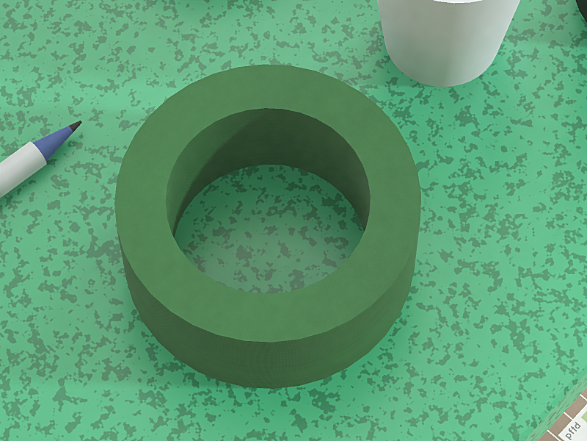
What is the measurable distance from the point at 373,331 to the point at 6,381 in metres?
0.141

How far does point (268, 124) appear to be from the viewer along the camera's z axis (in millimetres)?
822

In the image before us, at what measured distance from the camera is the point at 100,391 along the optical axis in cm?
81.4

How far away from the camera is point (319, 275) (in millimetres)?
833

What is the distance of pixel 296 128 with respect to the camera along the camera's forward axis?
82.2cm

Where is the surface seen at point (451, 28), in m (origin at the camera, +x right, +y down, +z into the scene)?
(0.060, -0.073, 0.810)

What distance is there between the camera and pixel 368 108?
2.657 ft

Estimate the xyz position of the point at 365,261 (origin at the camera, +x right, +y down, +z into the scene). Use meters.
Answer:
(0.026, 0.015, 0.783)

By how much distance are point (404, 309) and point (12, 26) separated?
20.2 cm

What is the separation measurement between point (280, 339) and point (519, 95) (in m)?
0.165

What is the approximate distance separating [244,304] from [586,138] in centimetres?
17.0

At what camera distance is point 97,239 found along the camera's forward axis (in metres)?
0.840

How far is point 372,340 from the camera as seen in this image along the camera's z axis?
81.2 cm

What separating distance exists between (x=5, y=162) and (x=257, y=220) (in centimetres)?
10.2

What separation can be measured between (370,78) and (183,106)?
95 mm

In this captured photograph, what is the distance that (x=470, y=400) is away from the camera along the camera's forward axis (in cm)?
81.2

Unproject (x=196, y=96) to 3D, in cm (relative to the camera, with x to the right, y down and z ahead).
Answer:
(-3.7, -4.7, 81.2)

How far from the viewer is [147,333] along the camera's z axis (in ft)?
2.702
